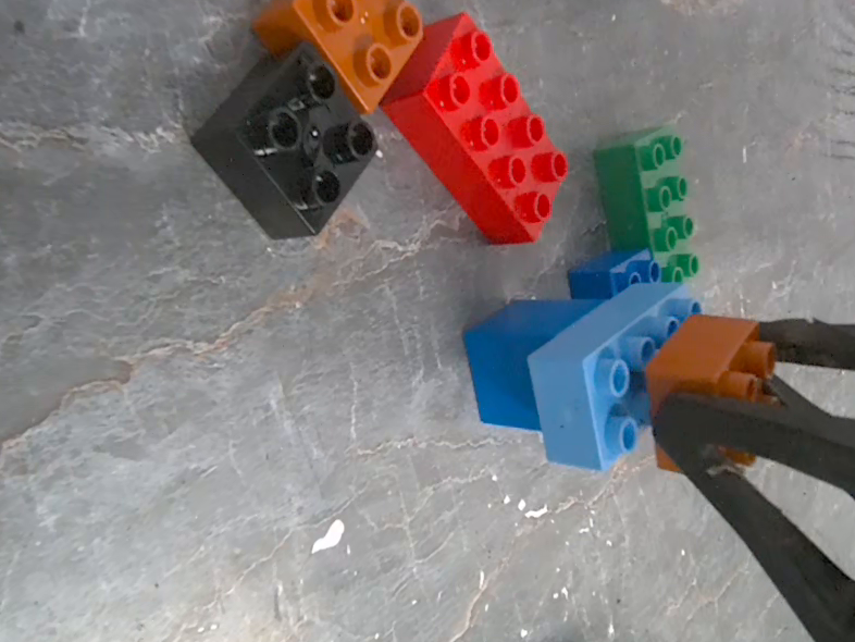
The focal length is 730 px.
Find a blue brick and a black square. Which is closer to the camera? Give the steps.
Blue brick: pixel (504, 380), depth ≈ 23.7 cm
Black square: pixel (286, 139), depth ≈ 16.8 cm
Depths: 16.8 < 23.7
Closer to the camera: black square
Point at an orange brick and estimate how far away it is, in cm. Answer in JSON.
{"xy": [337, 8], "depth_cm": 18.0}
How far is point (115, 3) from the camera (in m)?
0.161
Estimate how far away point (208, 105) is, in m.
0.177
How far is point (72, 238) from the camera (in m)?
0.155
